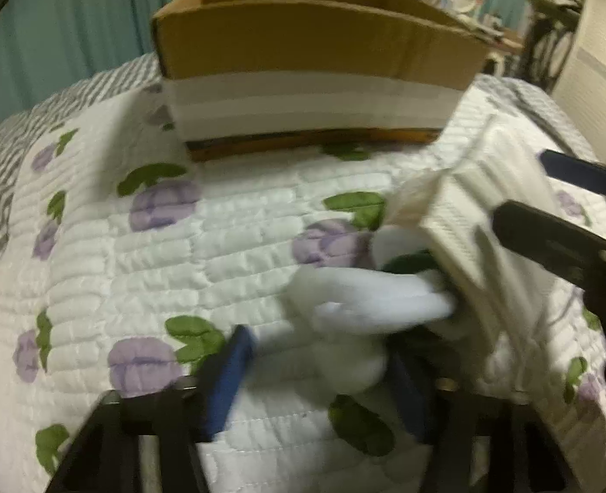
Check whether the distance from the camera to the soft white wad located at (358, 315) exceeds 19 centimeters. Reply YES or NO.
NO.
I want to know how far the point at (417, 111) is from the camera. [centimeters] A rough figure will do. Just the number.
17
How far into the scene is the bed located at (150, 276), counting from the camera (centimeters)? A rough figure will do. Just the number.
13
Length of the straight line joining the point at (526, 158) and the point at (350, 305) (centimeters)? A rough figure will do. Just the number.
12
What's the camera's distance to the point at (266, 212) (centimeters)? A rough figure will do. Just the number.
15
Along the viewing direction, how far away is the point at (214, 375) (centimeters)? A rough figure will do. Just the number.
8
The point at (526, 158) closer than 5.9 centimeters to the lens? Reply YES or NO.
NO.
